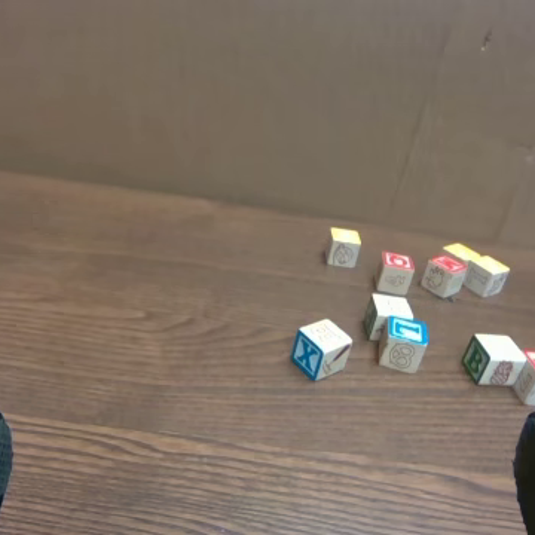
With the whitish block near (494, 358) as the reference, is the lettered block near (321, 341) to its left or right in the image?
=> left
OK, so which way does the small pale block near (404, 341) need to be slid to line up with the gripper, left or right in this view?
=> left
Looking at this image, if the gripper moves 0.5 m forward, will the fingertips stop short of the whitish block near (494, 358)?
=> nope
